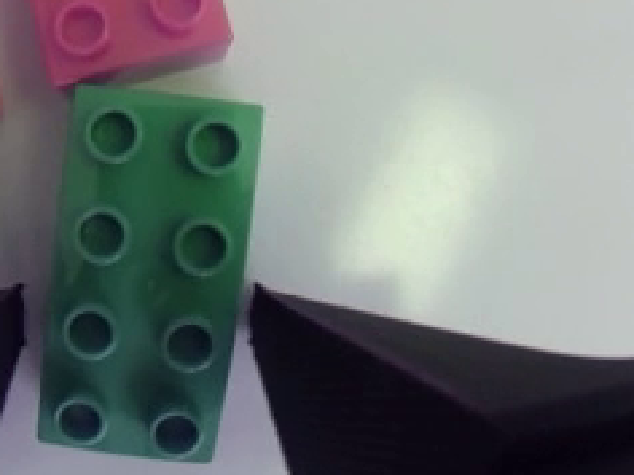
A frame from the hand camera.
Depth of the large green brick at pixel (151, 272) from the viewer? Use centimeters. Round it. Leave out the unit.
10

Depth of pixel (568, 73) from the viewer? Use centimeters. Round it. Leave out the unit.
13

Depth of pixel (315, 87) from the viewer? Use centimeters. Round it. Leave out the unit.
12

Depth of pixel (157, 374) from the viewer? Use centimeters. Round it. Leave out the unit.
10

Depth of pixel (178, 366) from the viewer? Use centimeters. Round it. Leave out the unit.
10

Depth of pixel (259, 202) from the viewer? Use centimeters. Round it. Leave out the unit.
12

